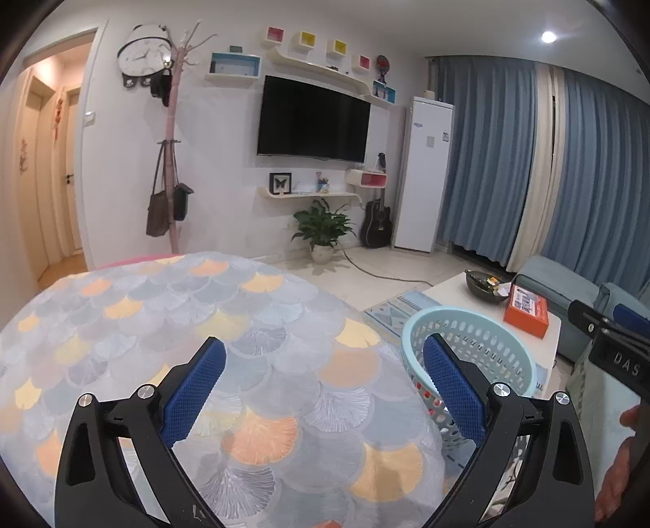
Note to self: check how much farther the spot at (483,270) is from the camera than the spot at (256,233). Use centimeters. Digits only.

45

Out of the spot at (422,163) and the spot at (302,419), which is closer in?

spot at (302,419)

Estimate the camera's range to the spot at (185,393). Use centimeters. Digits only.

7

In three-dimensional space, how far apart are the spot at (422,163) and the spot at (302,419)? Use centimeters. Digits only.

260

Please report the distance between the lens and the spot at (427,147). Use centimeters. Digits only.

217

